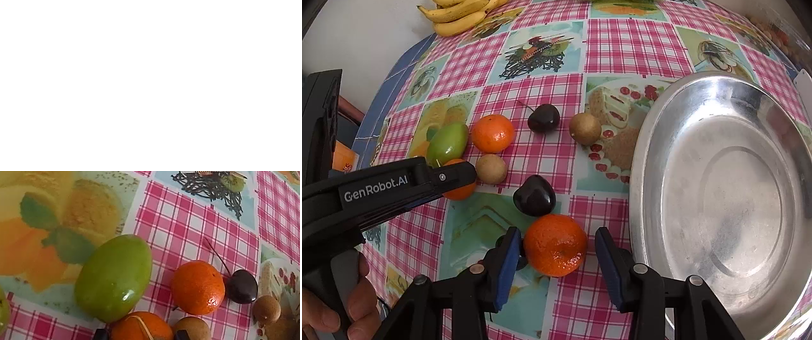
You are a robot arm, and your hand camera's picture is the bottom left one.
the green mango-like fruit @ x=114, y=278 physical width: 35 millimetres
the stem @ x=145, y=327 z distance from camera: 113 millimetres
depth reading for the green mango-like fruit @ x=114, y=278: 108 millimetres
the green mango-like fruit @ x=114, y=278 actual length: 52 millimetres
